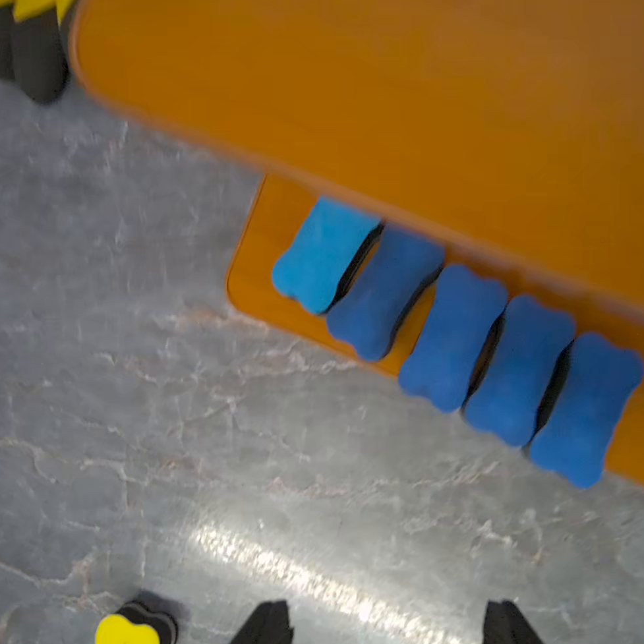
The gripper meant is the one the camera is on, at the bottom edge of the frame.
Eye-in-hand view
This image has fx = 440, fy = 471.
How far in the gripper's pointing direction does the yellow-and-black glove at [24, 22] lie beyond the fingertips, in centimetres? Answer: 26.5 cm
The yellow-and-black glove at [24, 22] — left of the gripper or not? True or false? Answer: True
